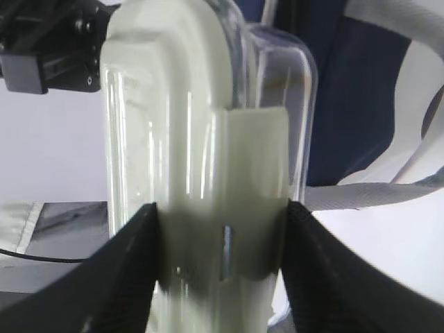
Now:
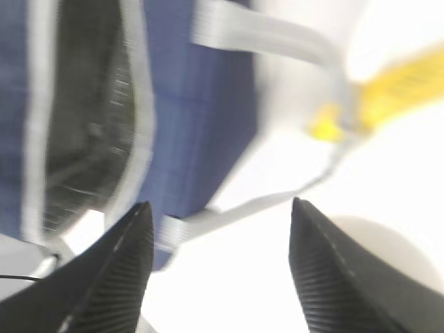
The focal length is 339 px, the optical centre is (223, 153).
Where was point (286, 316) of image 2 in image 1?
[368, 240]
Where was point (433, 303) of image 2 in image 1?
on the gripper
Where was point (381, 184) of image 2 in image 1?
out of view
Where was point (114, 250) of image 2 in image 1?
on the gripper
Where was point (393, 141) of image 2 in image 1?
out of view
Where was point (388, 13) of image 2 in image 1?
out of view
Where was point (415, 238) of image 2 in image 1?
out of view
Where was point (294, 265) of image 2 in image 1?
on the gripper
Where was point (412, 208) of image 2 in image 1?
out of view
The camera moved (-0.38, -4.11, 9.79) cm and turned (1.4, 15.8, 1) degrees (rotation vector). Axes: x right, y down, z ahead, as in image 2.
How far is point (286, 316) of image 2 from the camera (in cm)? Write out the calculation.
Match in image 1: (368, 240)
Lens distortion: small
Corrected for the turn = (368, 240) rotated by (-1.4, -15.8, -1) degrees = (269, 241)
Disparity in y = 241 − 316 = -75 px
Pixels from centre = 241 − 153 = 88 px
Depth = (focal length × move down − pixels from centre × move ahead) / disparity = (339 × (-4.11) − 88 × 9.79) / (-75) = (-1393.29 − 861.52) / (-75) = -2254.81 / (-75) = 30.1 cm
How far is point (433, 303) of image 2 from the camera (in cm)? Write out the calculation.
Match in image 1: it moves with the camera, so can't triangulate
Depth by eye ≈ 6.4 cm
